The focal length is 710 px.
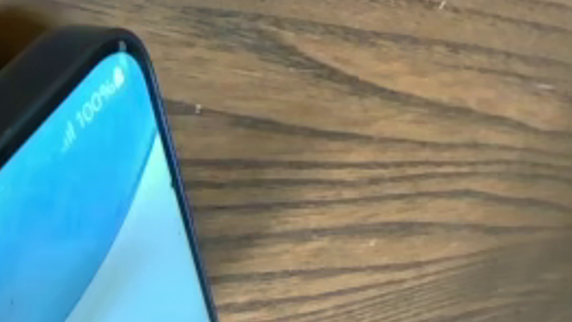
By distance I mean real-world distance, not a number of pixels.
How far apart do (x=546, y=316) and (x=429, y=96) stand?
15.9cm

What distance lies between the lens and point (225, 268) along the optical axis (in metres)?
0.133

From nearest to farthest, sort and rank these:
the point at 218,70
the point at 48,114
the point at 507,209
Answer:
the point at 48,114, the point at 218,70, the point at 507,209

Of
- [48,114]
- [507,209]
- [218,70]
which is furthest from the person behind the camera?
[507,209]

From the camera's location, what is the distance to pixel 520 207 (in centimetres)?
21.8

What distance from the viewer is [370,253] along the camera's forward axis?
0.543 ft

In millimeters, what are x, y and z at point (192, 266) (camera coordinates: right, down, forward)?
(-13, 15, 104)

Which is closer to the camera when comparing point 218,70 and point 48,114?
point 48,114

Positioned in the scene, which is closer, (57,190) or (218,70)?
(57,190)

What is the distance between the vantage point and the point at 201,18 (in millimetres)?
105

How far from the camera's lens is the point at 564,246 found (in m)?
0.261

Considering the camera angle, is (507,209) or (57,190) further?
(507,209)

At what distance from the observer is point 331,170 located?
0.142m

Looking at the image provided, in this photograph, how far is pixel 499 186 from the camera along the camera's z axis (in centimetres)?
20.0

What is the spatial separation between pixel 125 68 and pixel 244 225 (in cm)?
5.5

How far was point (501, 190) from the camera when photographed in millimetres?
203

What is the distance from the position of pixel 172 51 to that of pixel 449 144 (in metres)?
0.088

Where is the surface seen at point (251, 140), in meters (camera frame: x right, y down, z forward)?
(-0.006, -0.004, 0.123)

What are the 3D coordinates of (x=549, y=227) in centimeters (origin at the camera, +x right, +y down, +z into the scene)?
(9.2, 2.3, 24.3)

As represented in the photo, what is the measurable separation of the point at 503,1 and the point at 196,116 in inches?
3.46

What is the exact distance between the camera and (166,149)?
0.302 ft

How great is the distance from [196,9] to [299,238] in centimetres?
5.7

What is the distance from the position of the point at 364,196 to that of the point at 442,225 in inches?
1.60
